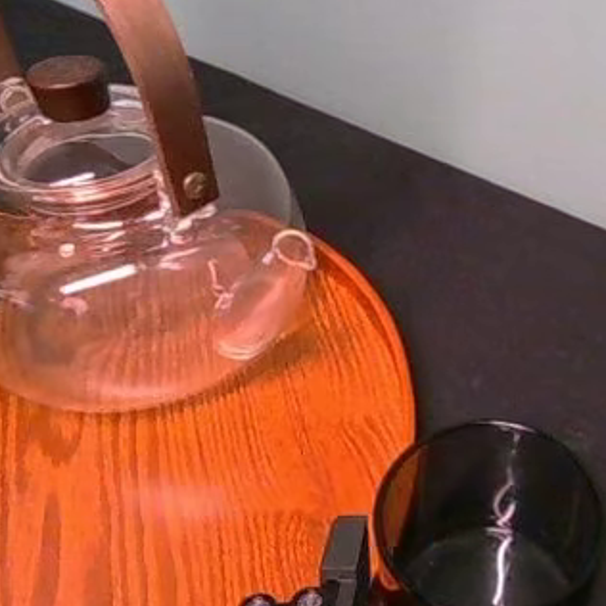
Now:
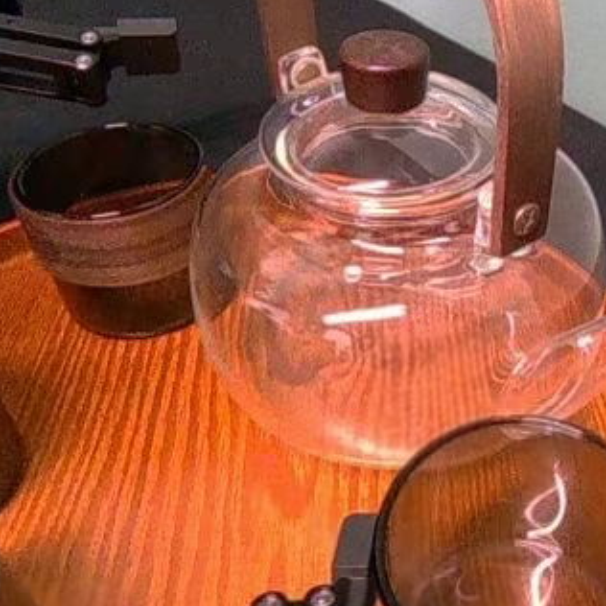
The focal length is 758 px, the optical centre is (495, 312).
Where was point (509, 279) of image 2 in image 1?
[203, 235]
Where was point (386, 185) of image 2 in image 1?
[90, 177]
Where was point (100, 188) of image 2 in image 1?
out of view
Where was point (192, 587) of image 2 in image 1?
out of view
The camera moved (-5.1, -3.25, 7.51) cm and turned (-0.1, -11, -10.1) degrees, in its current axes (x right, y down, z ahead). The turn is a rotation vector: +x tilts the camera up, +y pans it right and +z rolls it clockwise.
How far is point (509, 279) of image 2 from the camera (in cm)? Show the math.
In image 1: (203, 235)
Lens distortion: small
Corrected for the turn = (203, 235) rotated by (0.1, 11, 10.1) degrees = (377, 202)
Parallax in x = 377 − 509 = -132 px
Pixels from centre = 377 − 495 = -118 px
Depth = (focal length × move right − pixels from centre × move ahead) / parallax = (758 × (-5.1) − (-118) × 7.51) / (-132) = (-3865.8 − (-886.18)) / (-132) = -2979.62 / (-132) = 22.6 cm
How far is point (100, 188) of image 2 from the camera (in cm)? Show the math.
In image 1: out of view, so can't triangulate
Estimated depth ≈ 31.0 cm
